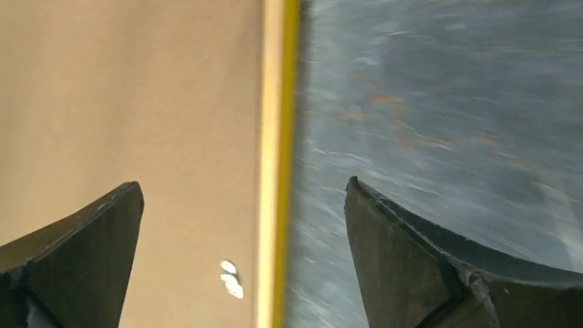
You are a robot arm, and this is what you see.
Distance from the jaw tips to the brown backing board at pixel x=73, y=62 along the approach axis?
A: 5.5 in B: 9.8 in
A
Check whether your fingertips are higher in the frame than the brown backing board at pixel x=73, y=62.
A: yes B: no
B
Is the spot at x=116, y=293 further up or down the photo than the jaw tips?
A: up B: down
B
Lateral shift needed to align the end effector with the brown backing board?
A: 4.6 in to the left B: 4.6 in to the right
A
